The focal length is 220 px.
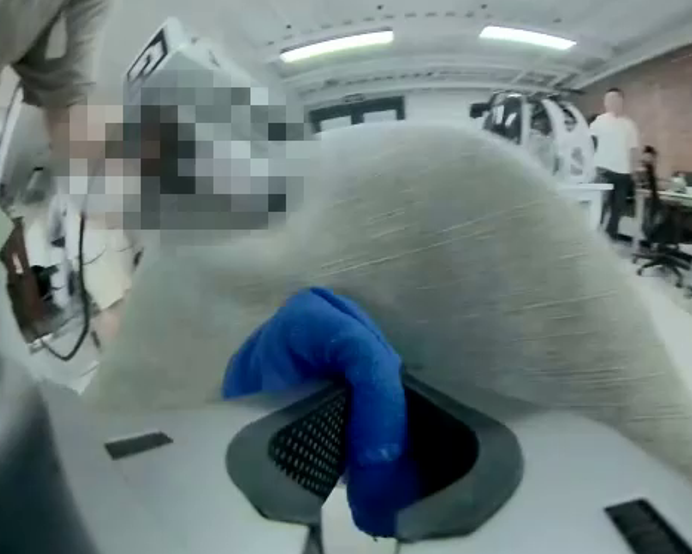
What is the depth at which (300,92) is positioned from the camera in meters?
3.457

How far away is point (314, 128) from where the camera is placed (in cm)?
419.9

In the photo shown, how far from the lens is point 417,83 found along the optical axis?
3.059 meters

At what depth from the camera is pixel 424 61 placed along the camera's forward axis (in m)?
2.411

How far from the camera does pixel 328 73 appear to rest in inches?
112.75

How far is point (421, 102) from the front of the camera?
3.435 m

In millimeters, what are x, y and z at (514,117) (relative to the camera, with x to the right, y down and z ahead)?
(644, -629, 609)

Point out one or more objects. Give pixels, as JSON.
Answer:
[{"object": "grey fabric", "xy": [500, 264]}, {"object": "blue cloth", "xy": [353, 403]}]

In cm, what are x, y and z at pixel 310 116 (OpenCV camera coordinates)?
(-83.7, -334.2, 411.2)

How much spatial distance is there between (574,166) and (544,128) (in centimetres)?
19.9

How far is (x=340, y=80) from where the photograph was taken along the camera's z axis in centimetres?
314.7

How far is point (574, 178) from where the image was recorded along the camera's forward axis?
1.901ft
